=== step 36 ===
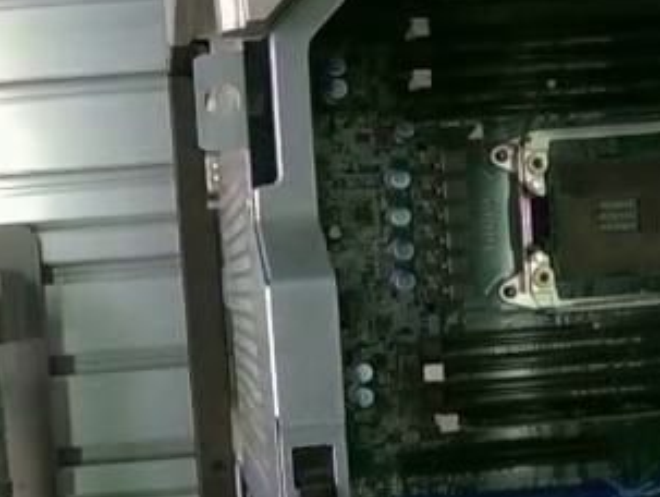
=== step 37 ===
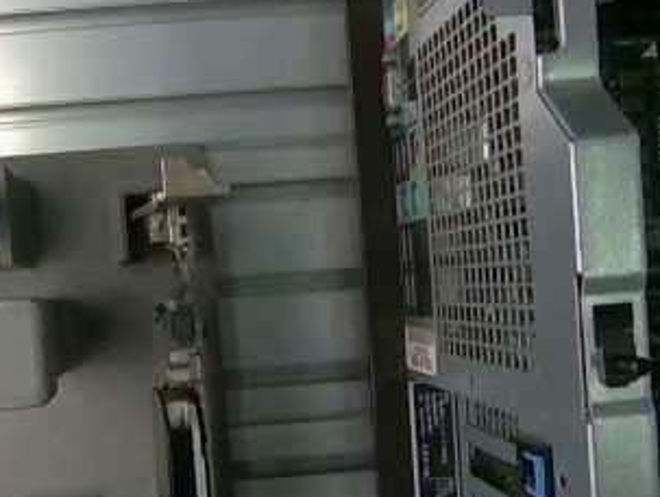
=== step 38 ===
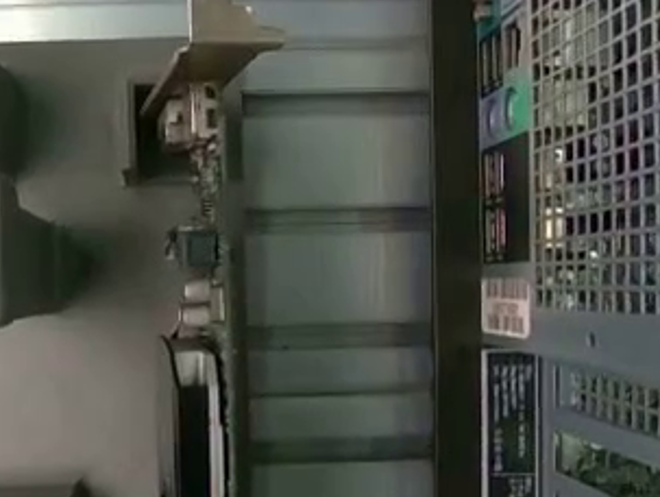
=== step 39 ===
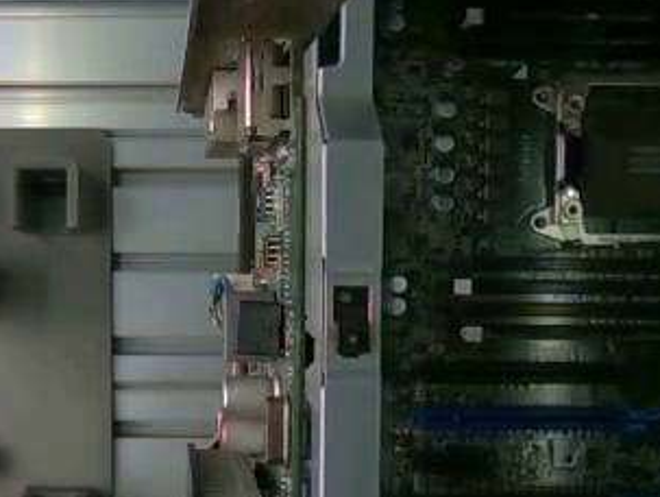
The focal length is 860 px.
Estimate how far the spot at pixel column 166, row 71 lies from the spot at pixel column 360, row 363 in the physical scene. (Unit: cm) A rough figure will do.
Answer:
22 cm
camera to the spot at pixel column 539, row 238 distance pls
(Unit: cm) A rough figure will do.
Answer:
41 cm
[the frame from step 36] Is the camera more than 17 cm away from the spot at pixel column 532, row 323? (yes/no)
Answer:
yes
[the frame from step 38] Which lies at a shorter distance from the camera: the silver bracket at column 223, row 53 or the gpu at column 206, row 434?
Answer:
the silver bracket
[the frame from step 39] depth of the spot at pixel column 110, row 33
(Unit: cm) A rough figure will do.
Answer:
40 cm
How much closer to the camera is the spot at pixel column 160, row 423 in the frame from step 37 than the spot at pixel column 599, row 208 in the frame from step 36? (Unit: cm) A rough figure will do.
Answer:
9 cm
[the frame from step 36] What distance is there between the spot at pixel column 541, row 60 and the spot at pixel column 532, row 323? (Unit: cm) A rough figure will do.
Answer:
11 cm
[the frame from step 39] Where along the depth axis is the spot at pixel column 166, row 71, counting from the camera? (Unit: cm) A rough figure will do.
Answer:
40 cm
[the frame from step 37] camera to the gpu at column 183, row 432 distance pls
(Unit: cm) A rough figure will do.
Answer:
28 cm
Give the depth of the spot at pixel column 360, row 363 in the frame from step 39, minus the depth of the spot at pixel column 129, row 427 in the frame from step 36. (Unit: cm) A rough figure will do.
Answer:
-12 cm
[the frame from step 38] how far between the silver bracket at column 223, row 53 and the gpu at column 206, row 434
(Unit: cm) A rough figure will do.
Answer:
9 cm
